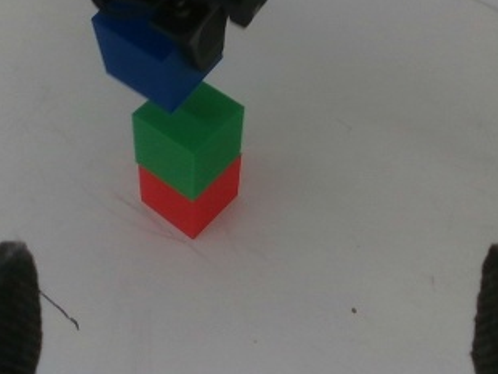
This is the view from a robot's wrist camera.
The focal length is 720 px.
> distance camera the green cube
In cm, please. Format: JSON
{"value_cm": 43.7}
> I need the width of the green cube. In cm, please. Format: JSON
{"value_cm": 6.9}
